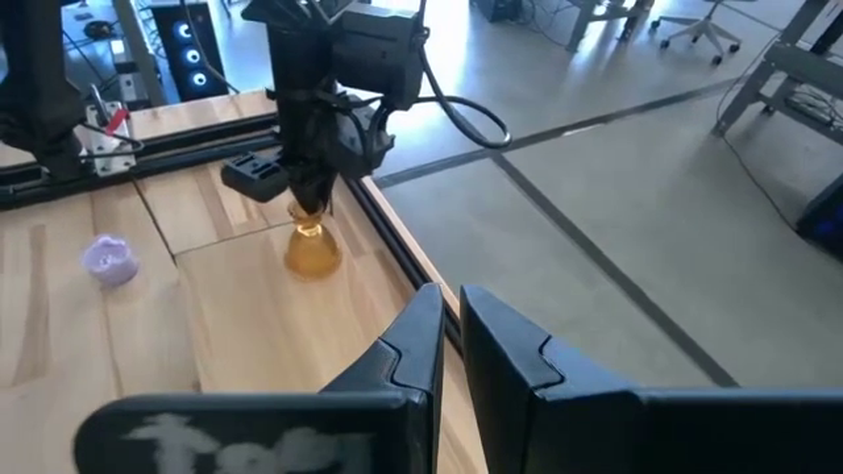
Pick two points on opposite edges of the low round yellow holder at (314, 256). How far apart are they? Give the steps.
True size ≈ 5.4 cm
Edge pixels: (290, 240), (336, 244)
Size in pixels = sqrt((336 - 290)^2 + (244 - 240)^2) = 46 px
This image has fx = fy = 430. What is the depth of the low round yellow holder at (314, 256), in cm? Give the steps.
Distance = focal length * true size / size in pixels = 430 * 5.4 / 46 = 50.5 cm
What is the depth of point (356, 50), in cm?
34.3
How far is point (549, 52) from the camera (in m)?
3.099
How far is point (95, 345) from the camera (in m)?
0.476
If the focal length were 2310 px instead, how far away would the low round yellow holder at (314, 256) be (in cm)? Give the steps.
Distance = focal length * true size / size in pixels = 2310 * 5.4 / 46 = 271.2 cm
